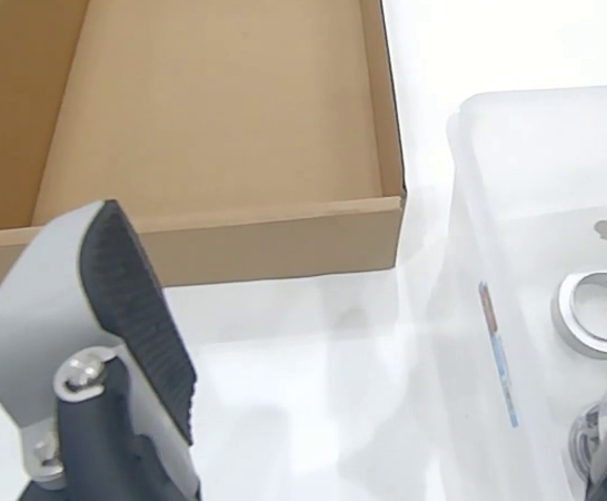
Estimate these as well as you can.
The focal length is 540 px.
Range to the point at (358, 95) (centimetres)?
About 33.8 cm.
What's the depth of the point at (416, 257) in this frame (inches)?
About 11.3 in.
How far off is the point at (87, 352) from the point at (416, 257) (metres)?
About 0.220 m.
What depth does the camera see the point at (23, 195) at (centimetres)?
About 31.2 cm.
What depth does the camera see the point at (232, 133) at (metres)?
About 0.333 m.
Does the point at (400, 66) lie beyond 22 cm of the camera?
Yes.
